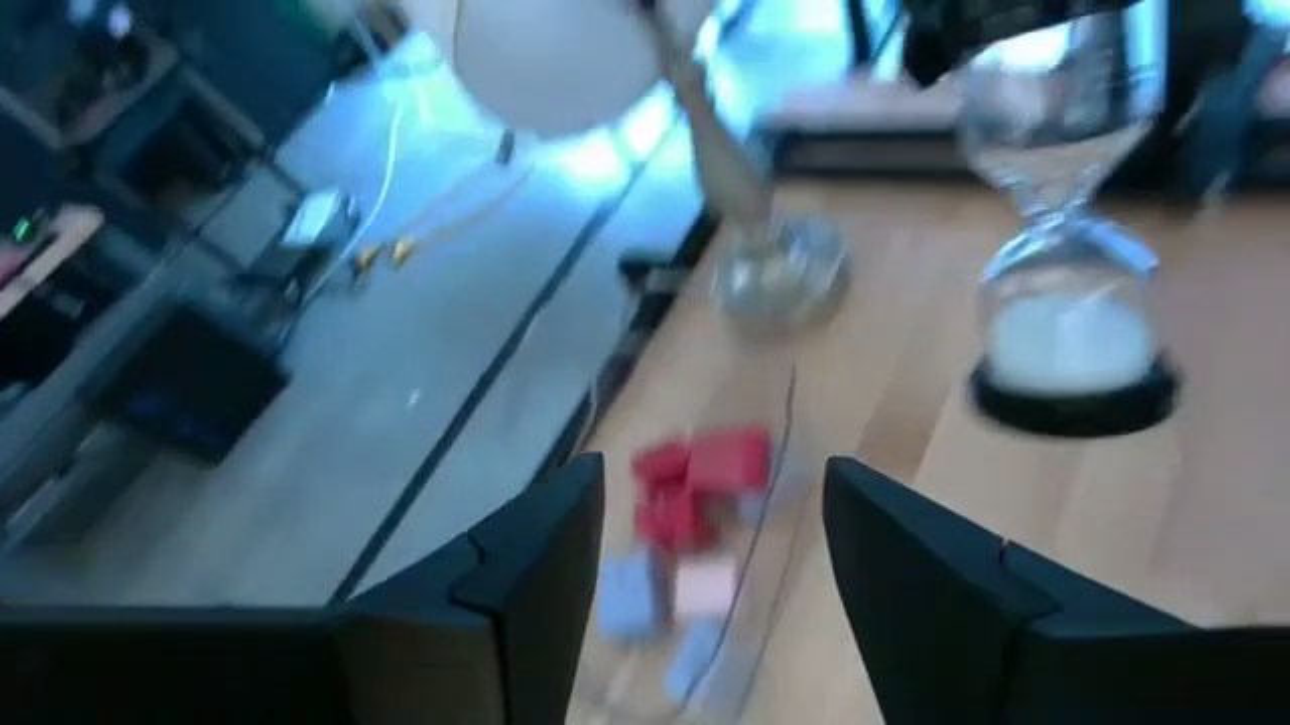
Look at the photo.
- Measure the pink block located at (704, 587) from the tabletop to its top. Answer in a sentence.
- Its top is 0.032 m up.
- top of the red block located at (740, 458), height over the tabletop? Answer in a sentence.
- Its top is 0.058 m up.
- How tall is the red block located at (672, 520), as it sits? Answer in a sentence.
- Its top is 0.060 m up.
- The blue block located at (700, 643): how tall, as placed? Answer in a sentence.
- I'd say 0.016 m.
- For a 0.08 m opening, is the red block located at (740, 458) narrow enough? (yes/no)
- yes
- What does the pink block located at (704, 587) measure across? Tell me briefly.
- Somewhere near 0.043 m.
